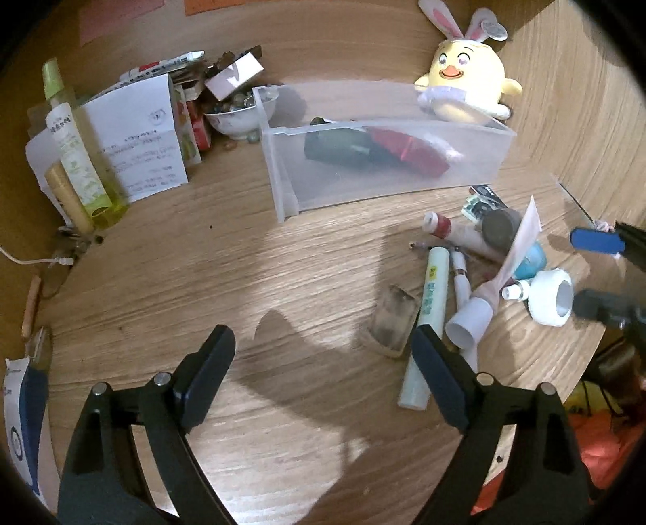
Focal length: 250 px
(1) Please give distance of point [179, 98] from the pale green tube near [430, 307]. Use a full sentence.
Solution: The vector from point [179, 98] to the pale green tube near [430, 307] has a length of 318 millimeters.
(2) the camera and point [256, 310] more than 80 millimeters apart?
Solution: Yes.
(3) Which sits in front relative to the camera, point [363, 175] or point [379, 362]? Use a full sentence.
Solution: Of the two, point [363, 175] and point [379, 362], the one nearest the camera is point [379, 362].
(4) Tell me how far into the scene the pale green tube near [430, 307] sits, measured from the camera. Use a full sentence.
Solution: From the lens, the pale green tube near [430, 307] is about 132 millimeters away.
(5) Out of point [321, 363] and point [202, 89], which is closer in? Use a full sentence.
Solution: Point [321, 363] and point [202, 89] differ in depth, and the closer of them is point [321, 363].
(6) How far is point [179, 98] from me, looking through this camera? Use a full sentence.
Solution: The distance from the camera to point [179, 98] is 203 millimeters.
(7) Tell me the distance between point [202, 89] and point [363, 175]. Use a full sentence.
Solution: Point [202, 89] and point [363, 175] are 242 millimeters apart.
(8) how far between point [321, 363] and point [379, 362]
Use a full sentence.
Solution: The 3D distance between point [321, 363] and point [379, 362] comes to 32 millimeters.
